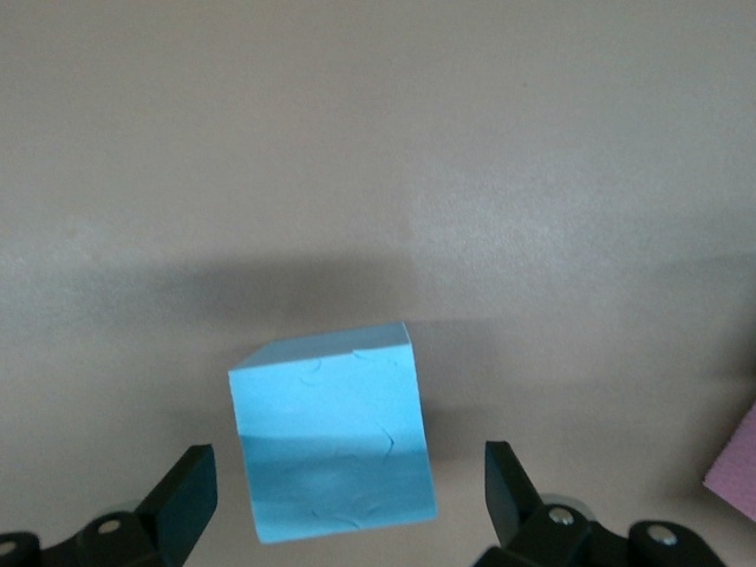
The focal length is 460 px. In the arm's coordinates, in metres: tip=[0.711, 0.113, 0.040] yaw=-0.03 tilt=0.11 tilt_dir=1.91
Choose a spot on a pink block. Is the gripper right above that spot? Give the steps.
Pink block: pixel (737, 468)
Going straight down, the gripper lands at: (350, 451)
Gap right in the picture ≈ 0.164 m
Gap up in the picture ≈ -0.022 m
Picture right, in the arm's axes = (cos(yaw), sin(yaw)) = (cos(-0.03), sin(-0.03)) = (1.000, -0.030)
Picture up, in the arm's axes = (-sin(yaw), cos(yaw)) = (0.030, 1.000)
Move = gap right × picture right + gap up × picture up = 0.164 × (1.000, -0.030) + (-0.022) × (0.030, 1.000) = (0.163, -0.027) m
Goal = tip + move = (0.711, 0.113) + (0.163, -0.027) = (0.874, 0.086) m
Distance to move = √(0.163² + (-0.027)²) = 0.165 m
Lined up (within 0.02 m)? 0.165 ≥ 0.02, so no
